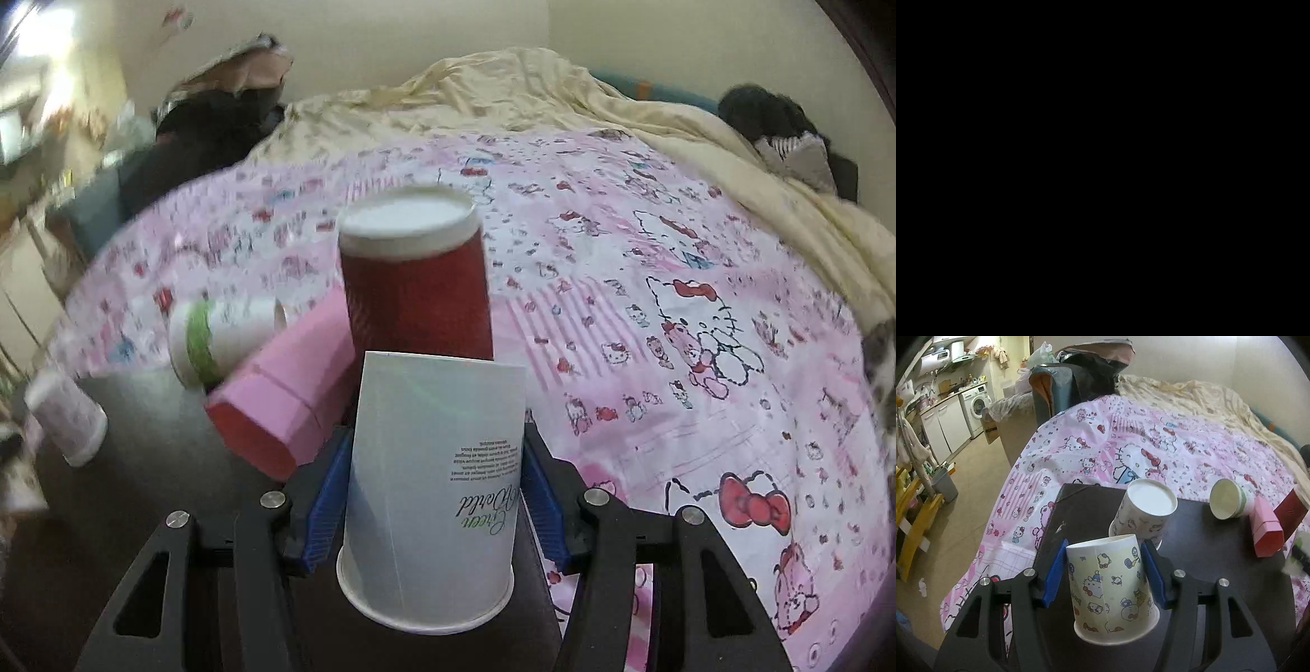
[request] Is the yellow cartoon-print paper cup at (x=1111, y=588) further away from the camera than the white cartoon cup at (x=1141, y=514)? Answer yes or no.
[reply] No
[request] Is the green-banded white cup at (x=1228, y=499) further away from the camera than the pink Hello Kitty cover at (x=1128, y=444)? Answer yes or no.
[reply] No
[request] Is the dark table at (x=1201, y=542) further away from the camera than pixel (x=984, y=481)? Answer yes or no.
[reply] No
